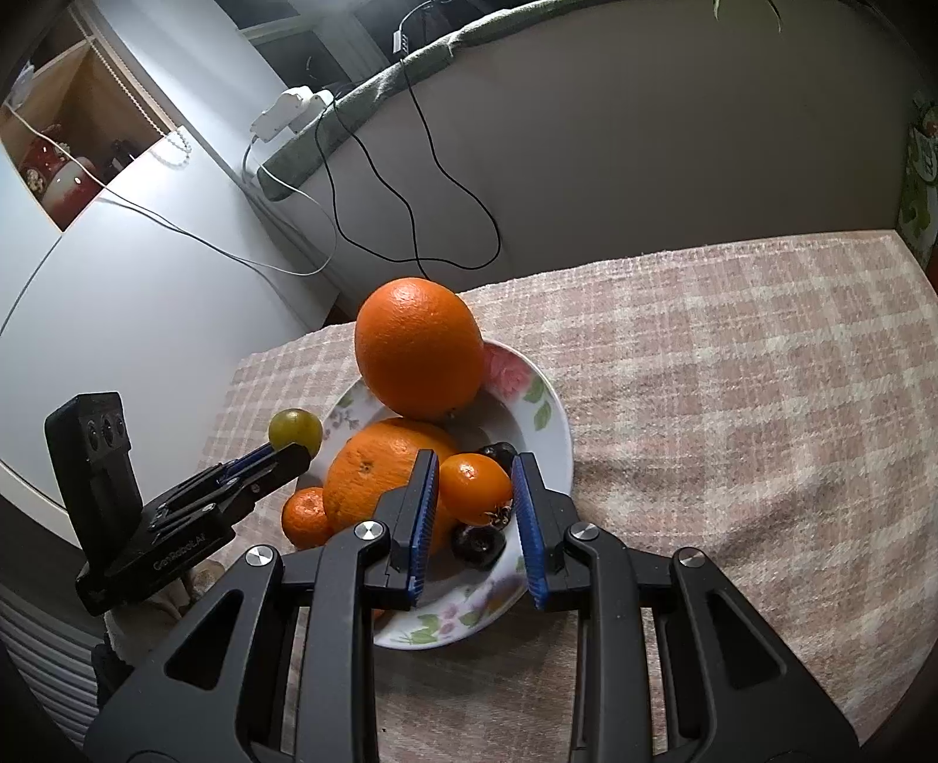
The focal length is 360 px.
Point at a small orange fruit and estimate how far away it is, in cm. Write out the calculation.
Pixel: (473, 483)
Opposite edges: (475, 453), (475, 525)
Span in the image = 525 - 453 = 72 px
Physical span ≈ 2.6 cm
Depth = focal length × physical span / span in the image = 360 × 2.6 / 72 = 13.0 cm
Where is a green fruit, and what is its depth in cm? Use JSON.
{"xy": [294, 425], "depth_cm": 19.6}
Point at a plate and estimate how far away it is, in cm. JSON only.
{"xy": [516, 406], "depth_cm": 18.5}
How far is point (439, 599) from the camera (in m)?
0.146
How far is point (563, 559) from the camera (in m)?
0.073
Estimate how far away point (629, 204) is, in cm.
45.7
